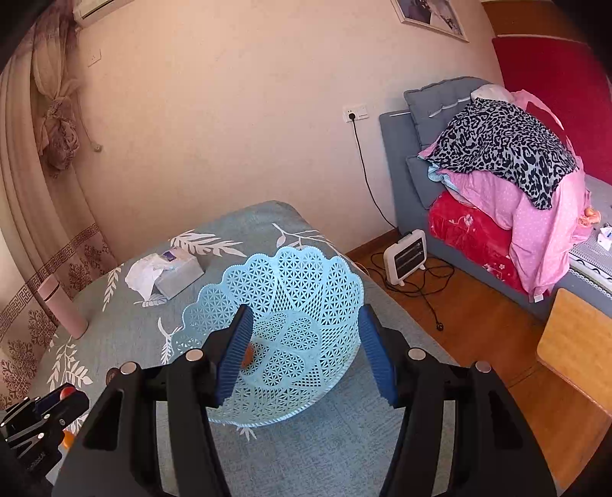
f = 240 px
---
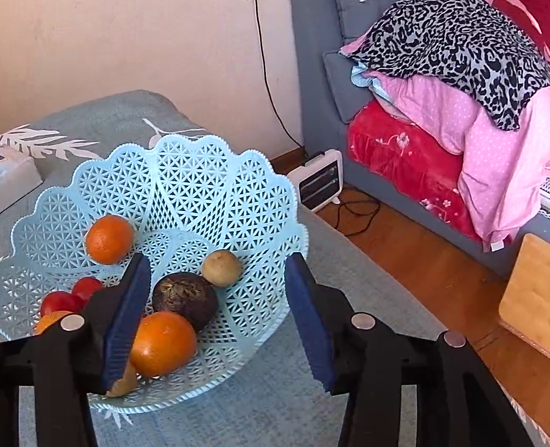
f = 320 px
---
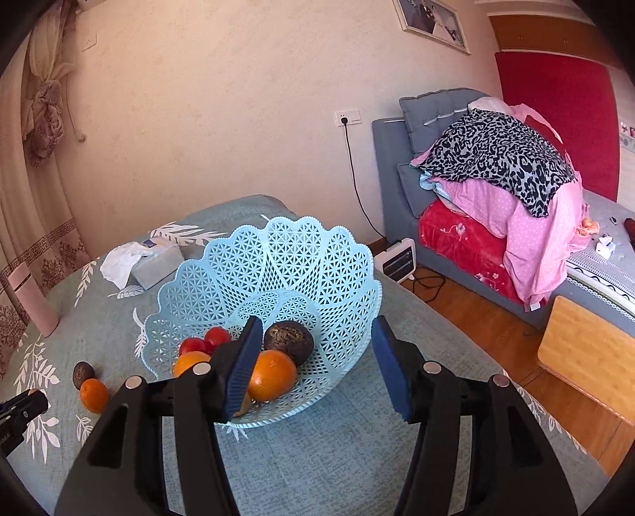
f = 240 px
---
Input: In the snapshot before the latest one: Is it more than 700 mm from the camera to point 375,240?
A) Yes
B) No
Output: A) Yes
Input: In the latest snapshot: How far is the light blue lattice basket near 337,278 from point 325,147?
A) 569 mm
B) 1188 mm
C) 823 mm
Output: B) 1188 mm
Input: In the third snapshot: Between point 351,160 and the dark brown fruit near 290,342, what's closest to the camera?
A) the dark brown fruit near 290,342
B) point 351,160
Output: A) the dark brown fruit near 290,342
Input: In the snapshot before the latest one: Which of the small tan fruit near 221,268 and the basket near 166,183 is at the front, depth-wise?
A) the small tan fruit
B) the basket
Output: A) the small tan fruit
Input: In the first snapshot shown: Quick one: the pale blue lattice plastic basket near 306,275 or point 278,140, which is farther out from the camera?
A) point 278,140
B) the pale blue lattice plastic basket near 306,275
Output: A) point 278,140
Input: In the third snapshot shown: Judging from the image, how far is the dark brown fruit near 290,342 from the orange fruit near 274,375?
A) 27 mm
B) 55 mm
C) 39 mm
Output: C) 39 mm
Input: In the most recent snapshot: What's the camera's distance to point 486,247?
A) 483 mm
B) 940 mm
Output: B) 940 mm
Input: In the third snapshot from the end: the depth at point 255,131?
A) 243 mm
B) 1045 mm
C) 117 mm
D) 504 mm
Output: B) 1045 mm
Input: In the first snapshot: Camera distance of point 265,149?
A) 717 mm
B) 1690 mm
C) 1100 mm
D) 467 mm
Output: C) 1100 mm
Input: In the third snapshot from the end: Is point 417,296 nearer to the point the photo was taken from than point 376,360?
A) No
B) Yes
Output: A) No
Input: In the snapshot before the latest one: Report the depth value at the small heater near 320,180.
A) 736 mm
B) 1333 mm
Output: B) 1333 mm
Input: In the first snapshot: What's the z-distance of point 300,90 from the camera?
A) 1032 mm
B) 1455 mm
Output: A) 1032 mm
